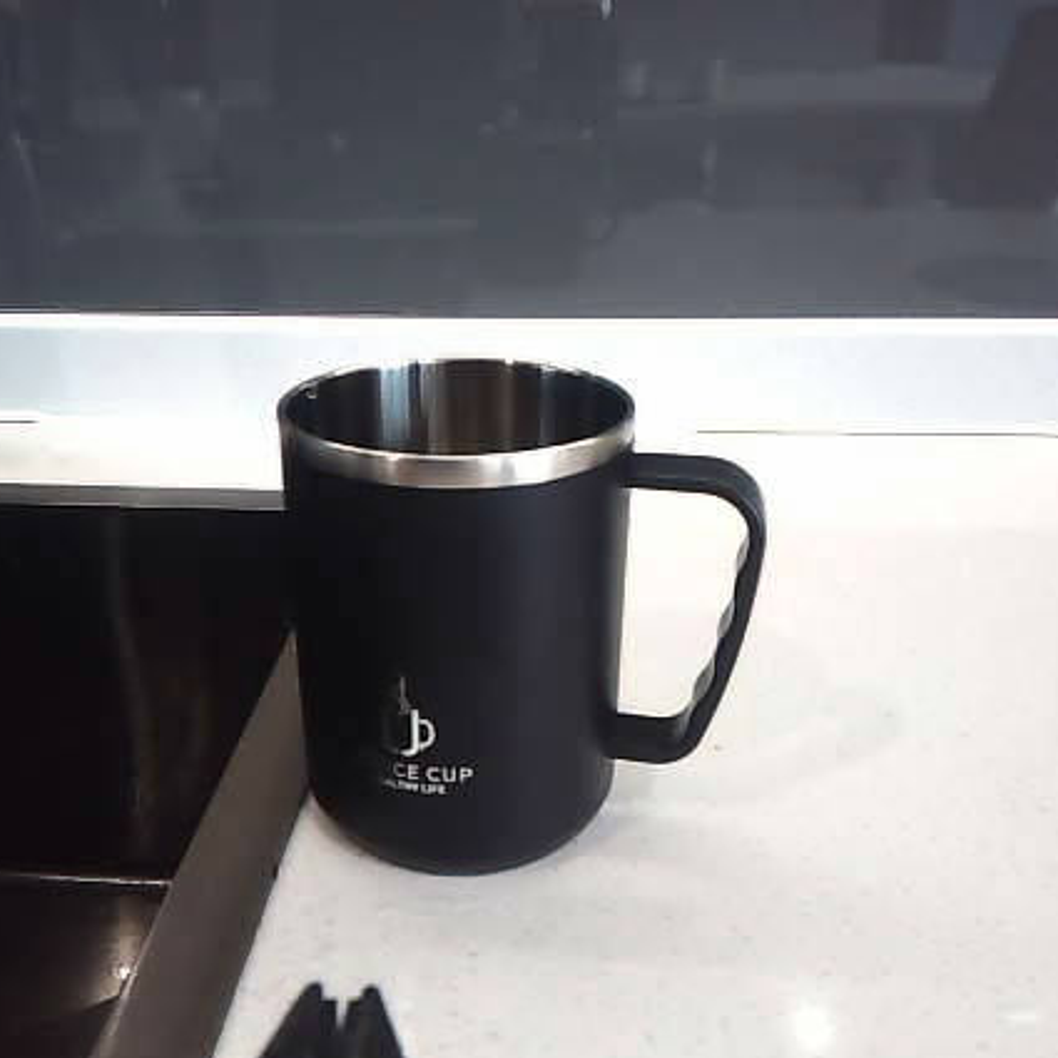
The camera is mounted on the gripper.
What depth would a depth sensor at the camera report for the mug? Reply in plain English. It's about 0.240m away.
Measured side to side, is the mug larger than 0.06m? True or false? true
